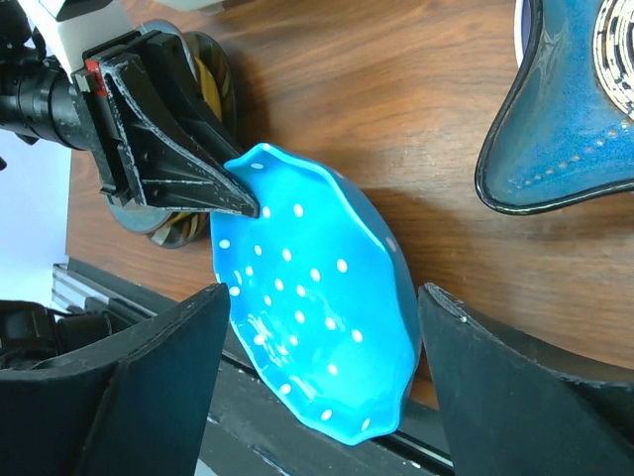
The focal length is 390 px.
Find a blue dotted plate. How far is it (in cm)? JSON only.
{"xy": [315, 273], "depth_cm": 25.2}
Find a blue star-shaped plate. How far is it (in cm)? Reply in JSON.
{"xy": [558, 149], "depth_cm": 16.2}
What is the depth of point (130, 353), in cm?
8.1
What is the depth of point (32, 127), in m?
0.26
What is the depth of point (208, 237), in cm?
40.7
